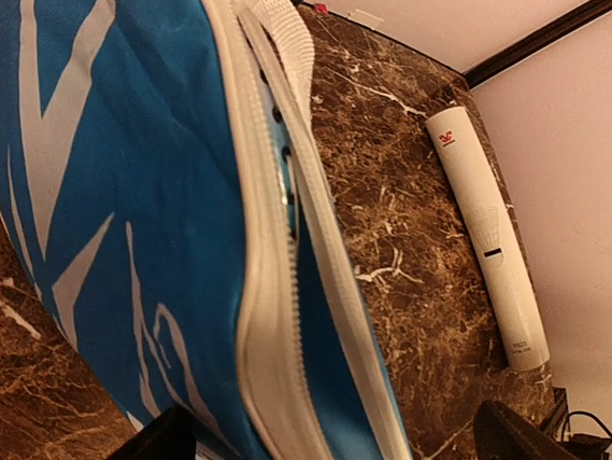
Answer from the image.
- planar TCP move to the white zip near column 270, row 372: Left 0.01 metres and up 0.03 metres
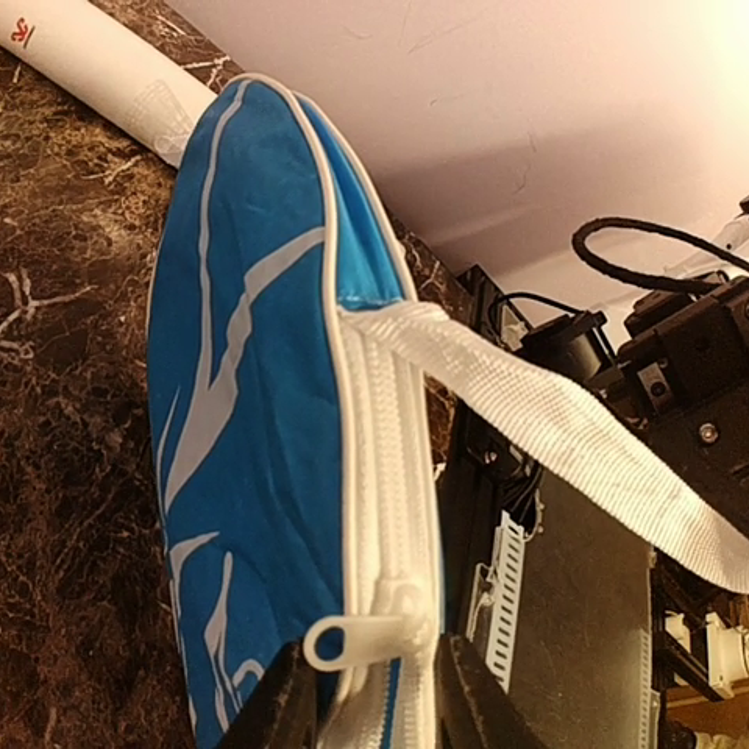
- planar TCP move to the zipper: Right 0.00 metres and up 0.02 metres
